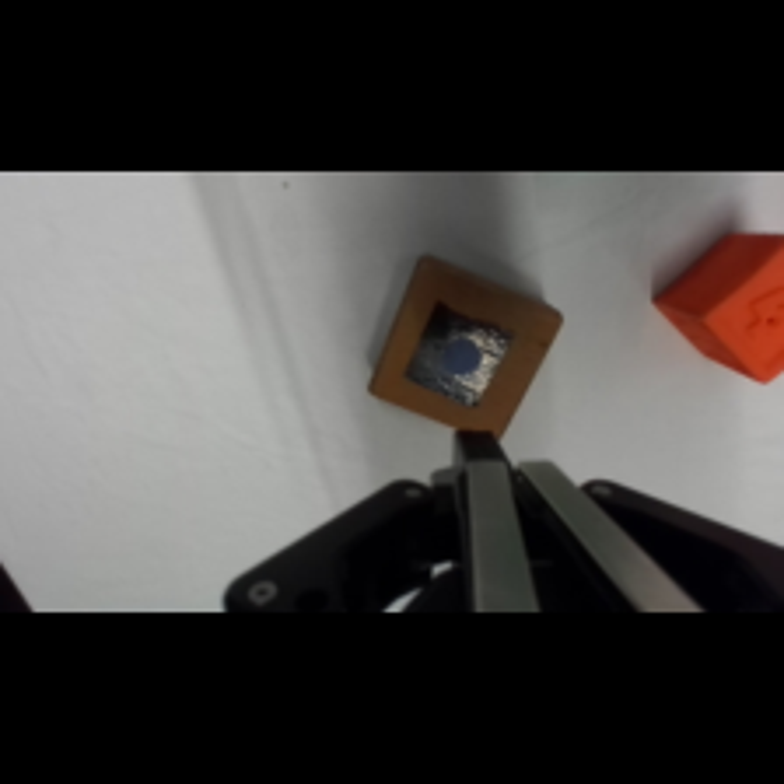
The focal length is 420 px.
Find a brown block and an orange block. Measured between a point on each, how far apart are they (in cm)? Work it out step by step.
Brown block: at (533, 327), depth ≈ 24.5 cm
Orange block: at (729, 302), depth ≈ 22.2 cm
Difference in the image plane ≈ 9.6 cm
Depth difference = 24.5 - 22.2 = 2.3 cm
Distance = √(difference in the image plane² + depth difference²) = √(9.6² + 2.3²) = 9.9 cm
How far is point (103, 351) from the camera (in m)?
0.306
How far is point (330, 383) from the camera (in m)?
0.303
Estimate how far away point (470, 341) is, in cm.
24.9
